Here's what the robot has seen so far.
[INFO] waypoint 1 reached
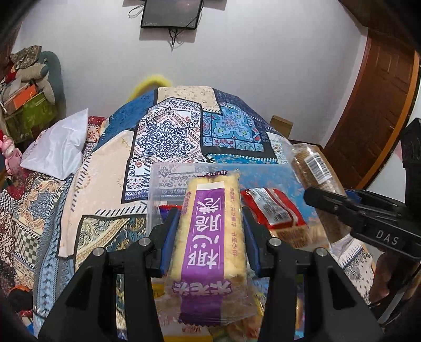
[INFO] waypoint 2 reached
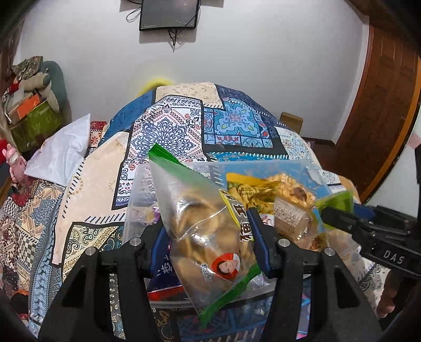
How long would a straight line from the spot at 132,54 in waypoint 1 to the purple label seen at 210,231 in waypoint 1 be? roughly 132 cm
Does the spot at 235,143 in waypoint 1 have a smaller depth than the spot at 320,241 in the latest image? no
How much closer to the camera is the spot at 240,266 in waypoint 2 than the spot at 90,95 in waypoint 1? 90 cm
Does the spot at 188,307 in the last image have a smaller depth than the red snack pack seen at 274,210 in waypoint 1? yes
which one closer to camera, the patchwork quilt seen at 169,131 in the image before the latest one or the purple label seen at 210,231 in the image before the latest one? the purple label
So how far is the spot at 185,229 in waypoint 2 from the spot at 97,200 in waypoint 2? roughly 22 cm
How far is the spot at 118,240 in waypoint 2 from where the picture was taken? roughly 17 cm
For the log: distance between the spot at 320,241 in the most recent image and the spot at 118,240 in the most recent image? roughly 25 cm
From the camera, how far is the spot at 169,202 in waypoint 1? roughly 26 cm
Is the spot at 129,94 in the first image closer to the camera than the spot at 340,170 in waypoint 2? yes
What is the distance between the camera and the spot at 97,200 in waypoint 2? roughly 22 cm
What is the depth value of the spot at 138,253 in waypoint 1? roughly 7 cm
